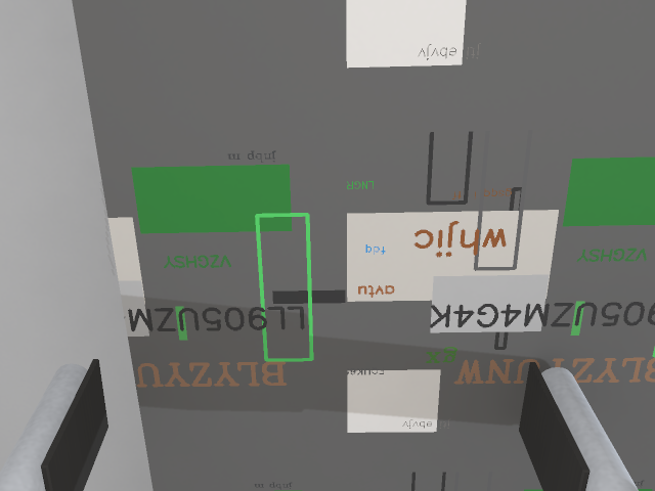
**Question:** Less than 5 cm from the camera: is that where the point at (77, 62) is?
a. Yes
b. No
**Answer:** b.

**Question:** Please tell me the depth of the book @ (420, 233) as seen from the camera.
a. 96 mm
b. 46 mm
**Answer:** a.

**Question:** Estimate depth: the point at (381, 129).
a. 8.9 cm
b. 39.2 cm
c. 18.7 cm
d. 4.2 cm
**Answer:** a.

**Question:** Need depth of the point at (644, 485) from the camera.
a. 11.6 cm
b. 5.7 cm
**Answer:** a.

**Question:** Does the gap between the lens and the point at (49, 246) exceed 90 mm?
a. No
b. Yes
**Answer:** b.

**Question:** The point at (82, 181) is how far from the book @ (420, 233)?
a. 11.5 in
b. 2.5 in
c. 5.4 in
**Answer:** b.

